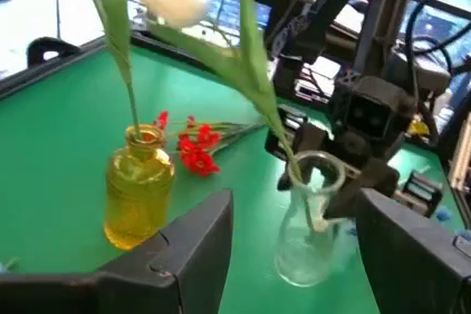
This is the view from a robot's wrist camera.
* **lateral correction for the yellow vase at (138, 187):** 12.8 cm to the left
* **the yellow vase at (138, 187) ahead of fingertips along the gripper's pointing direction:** 21.3 cm
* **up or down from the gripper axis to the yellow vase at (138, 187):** down
